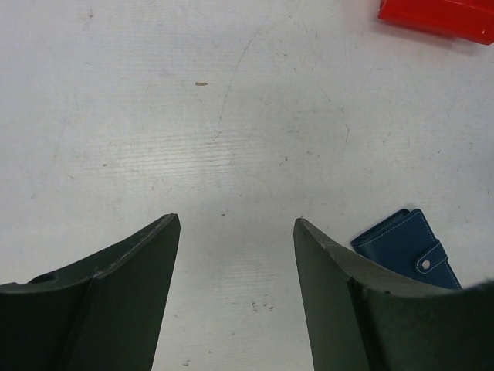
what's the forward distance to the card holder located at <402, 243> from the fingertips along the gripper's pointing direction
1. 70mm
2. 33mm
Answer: 1. 70mm
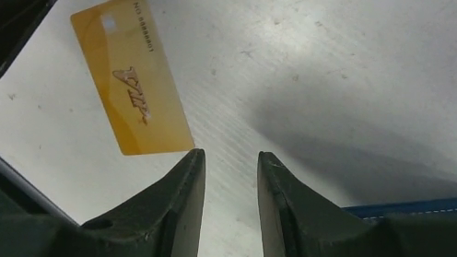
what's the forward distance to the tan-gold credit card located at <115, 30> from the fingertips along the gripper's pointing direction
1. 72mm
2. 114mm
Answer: 1. 72mm
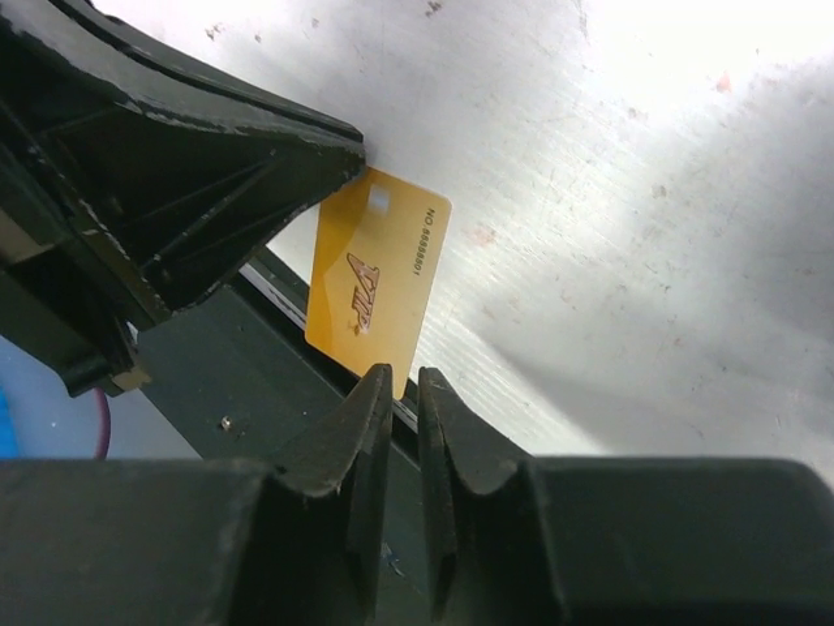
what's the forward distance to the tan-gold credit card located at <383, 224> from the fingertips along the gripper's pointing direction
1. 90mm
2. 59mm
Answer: 2. 59mm
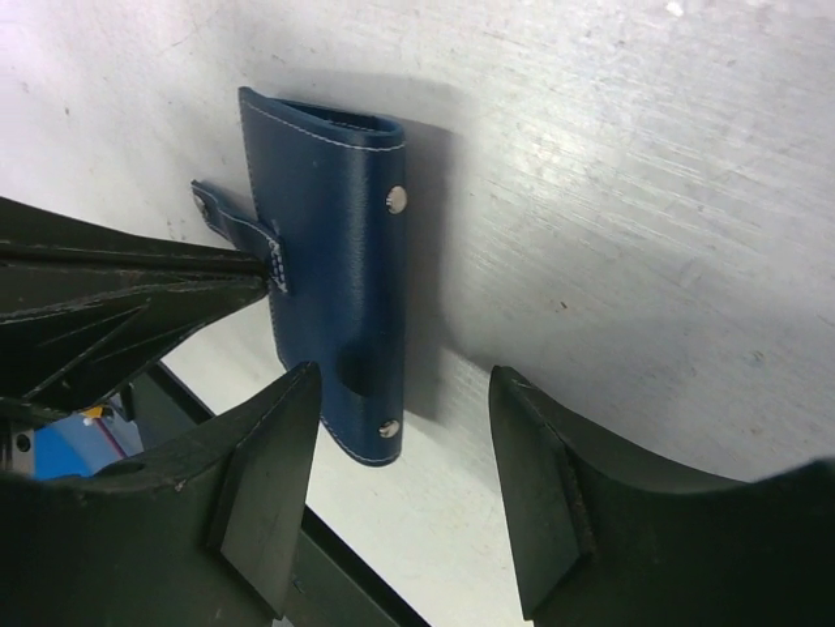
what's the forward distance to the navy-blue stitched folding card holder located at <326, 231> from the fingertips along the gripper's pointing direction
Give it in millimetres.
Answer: 22mm
